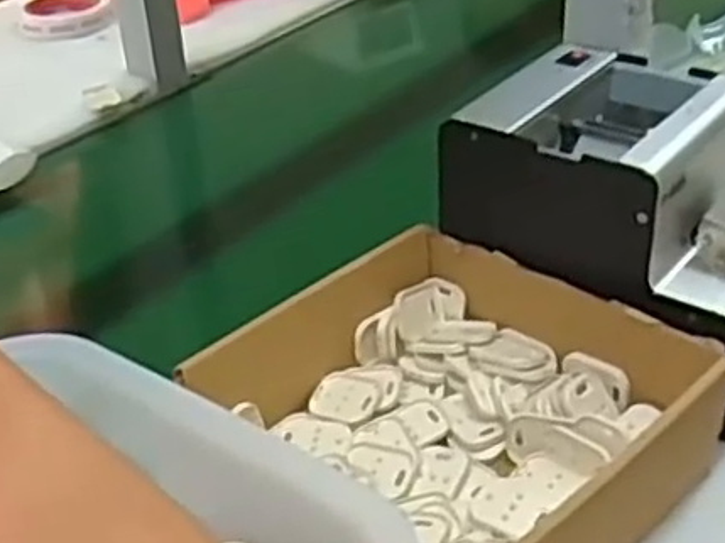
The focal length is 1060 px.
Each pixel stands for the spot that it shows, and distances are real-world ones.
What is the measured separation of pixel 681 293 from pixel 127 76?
0.62 meters

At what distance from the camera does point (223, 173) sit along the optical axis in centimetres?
116.6

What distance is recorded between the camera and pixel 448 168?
0.57 m

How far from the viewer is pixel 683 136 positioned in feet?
1.72

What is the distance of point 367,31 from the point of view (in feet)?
3.97

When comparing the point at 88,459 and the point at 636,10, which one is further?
the point at 636,10

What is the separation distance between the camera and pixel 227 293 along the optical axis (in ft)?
3.41

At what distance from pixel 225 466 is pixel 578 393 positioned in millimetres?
186

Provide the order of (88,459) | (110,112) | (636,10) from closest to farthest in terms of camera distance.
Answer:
(88,459) → (636,10) → (110,112)

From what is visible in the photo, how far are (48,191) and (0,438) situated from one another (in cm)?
73.2

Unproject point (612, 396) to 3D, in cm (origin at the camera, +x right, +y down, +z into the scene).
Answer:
(12.9, 6.5, 54.8)

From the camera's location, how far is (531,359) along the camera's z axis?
56.3 centimetres

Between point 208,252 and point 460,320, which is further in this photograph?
point 208,252

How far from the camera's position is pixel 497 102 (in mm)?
589

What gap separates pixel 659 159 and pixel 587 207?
43 millimetres

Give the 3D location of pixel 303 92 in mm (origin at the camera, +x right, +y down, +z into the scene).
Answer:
(-67, -201, 1197)

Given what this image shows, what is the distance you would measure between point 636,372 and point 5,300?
1.633ft

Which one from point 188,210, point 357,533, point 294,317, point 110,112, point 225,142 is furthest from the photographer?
point 225,142

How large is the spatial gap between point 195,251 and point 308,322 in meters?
0.48

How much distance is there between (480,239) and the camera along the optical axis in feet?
1.90

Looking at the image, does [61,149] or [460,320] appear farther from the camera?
[61,149]

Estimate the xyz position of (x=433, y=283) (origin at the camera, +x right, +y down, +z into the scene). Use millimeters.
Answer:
(41, 7, 611)

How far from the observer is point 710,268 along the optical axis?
0.54 metres
